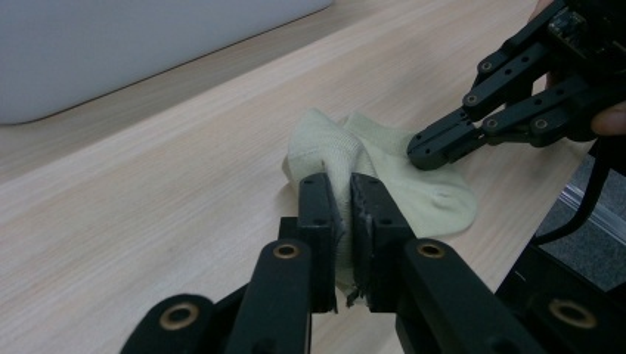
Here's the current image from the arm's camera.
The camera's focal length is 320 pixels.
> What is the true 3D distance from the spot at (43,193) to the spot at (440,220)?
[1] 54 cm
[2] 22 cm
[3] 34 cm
2
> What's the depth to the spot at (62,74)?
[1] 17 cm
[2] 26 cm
1
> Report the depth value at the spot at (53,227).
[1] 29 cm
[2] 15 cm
2
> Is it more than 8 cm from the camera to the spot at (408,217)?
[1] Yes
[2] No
1
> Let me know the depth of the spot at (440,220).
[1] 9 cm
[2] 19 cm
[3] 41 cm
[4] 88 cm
2
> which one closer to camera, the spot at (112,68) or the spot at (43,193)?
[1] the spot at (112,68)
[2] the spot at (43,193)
2
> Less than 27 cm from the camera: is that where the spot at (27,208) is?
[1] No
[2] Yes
2
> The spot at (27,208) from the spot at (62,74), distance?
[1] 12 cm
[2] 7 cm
2
